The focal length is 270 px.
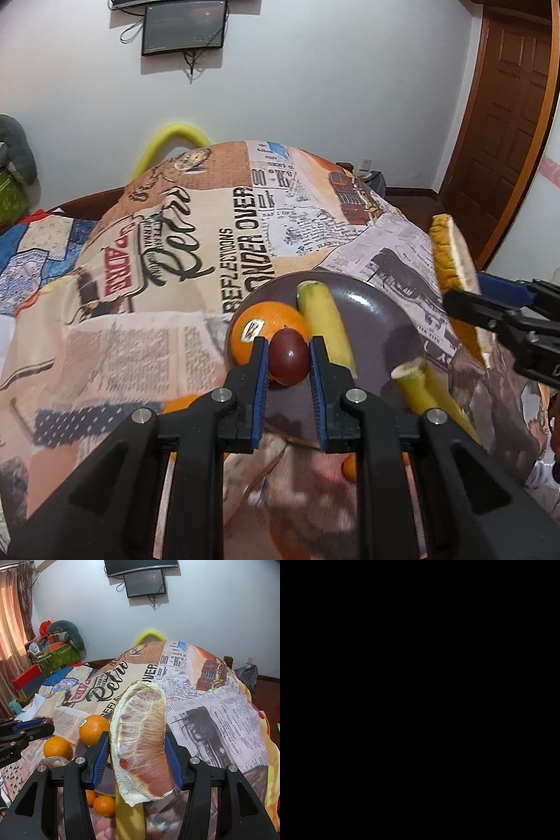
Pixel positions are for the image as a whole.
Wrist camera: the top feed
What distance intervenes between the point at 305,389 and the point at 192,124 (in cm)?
141.4

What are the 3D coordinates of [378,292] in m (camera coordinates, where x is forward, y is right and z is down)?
(0.289, 0.112, 0.015)

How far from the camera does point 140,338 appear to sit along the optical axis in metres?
0.228

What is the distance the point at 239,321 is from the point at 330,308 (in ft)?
0.292

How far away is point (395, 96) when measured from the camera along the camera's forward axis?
1.356 metres

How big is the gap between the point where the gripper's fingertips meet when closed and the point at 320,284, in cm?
14.7

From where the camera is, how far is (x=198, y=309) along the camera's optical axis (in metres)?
0.268

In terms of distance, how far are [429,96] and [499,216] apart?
105.4cm

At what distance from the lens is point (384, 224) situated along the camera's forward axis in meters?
0.466

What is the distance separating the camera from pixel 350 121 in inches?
56.60

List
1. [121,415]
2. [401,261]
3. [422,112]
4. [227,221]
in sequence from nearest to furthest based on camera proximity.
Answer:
[121,415] → [401,261] → [227,221] → [422,112]

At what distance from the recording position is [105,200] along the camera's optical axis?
70.6cm

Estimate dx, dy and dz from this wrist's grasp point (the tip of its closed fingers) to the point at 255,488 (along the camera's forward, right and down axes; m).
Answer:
(0.018, -0.024, 0.119)

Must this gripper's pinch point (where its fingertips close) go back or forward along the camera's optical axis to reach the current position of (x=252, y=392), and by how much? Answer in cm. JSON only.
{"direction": "back", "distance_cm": 4.7}

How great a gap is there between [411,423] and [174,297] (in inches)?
10.44

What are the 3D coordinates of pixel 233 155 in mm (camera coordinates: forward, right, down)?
(570, -112, -292)

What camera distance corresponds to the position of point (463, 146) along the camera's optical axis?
1.589m

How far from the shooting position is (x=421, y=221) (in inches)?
69.69

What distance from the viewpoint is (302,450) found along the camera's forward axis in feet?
0.581

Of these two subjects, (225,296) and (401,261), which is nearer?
(225,296)

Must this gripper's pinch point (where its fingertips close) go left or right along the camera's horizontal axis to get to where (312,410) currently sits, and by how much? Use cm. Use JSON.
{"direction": "right", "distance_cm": 2.2}

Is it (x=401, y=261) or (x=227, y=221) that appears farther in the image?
(x=227, y=221)

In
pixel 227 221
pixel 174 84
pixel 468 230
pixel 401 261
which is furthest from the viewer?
pixel 468 230

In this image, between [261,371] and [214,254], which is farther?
[214,254]

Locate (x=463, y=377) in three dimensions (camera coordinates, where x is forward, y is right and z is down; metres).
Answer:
(0.225, 0.199, 0.107)

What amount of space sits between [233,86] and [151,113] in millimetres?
450

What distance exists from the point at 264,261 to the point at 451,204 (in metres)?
2.249
